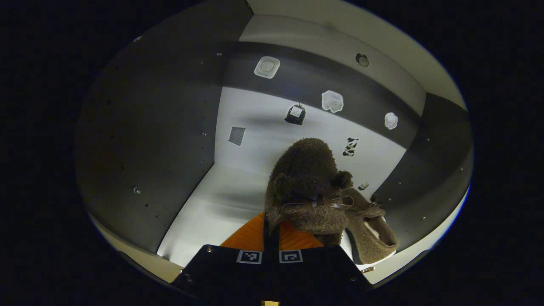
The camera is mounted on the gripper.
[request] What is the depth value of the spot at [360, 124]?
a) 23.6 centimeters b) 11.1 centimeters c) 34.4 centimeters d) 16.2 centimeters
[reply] a)
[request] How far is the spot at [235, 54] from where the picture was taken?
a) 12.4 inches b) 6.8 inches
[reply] b)
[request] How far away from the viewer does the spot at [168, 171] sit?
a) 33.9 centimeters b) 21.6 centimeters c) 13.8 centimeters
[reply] c)
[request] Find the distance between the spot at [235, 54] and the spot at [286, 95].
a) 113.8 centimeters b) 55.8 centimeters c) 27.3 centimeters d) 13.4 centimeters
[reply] d)
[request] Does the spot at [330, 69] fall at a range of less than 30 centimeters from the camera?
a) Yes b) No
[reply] a)
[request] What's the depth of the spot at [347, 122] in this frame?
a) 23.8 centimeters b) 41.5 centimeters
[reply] a)
